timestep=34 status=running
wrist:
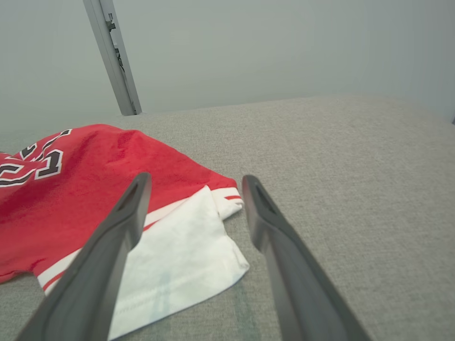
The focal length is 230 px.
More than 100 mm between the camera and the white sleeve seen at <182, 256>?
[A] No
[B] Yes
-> [B]
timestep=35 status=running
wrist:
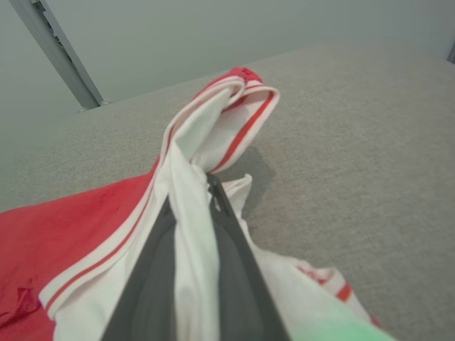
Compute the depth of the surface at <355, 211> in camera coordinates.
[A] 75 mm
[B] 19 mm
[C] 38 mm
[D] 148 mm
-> [D]
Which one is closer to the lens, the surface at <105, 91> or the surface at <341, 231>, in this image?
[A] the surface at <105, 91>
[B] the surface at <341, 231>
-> [B]
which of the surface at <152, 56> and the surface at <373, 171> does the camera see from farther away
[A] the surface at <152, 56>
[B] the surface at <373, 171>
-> [A]
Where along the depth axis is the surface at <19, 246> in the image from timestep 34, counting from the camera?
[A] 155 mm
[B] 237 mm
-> [A]
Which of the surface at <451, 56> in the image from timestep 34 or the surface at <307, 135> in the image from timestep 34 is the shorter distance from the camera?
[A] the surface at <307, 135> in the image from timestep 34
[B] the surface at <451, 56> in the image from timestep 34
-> [A]
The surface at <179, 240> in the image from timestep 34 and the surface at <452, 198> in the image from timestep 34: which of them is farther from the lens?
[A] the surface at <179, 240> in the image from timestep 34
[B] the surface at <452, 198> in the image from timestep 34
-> [B]
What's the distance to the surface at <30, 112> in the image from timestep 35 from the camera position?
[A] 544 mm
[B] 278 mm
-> [A]
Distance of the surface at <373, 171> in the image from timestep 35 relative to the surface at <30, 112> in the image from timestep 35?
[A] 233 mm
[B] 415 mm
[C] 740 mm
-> [C]
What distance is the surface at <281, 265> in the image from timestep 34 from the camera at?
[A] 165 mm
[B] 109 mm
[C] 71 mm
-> [C]
